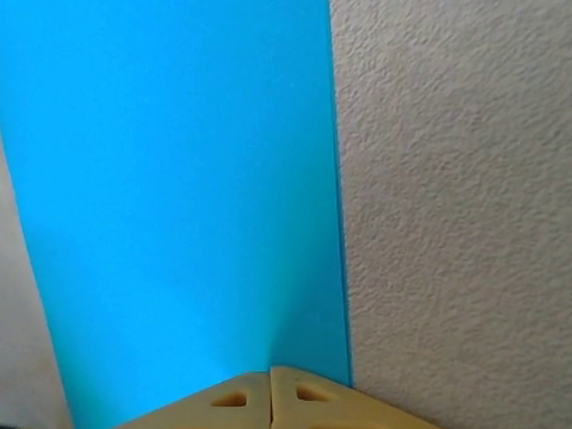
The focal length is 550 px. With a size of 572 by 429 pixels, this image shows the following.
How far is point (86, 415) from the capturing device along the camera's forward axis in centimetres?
14.7

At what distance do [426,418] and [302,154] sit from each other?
3.5 cm

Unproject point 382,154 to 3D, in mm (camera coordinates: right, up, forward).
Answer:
(11, 7, 61)

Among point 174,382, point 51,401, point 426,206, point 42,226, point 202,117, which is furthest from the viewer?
point 51,401

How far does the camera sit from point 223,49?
7.3 cm

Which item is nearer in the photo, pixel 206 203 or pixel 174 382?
pixel 206 203

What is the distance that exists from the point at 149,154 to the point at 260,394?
4.3 cm

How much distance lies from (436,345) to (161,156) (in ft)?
0.172

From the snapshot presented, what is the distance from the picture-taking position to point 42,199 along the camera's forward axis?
129mm

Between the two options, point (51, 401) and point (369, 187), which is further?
point (51, 401)

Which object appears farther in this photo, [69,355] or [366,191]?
[69,355]

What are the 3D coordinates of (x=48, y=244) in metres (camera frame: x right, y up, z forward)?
(-0.058, -0.007, 0.135)

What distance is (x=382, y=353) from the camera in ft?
0.228

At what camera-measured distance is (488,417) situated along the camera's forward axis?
0.062 meters

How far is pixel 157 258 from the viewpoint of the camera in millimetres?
102

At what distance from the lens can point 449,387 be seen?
0.211 ft

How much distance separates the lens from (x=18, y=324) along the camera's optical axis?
6.29 inches

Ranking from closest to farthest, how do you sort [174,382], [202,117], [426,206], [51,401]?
1. [426,206]
2. [202,117]
3. [174,382]
4. [51,401]

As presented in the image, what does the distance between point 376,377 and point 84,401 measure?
0.102 meters

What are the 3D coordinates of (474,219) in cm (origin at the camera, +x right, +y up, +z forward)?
(1.9, 0.0, 5.6)

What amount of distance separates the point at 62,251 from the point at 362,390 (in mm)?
86

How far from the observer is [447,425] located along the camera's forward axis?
0.217 feet
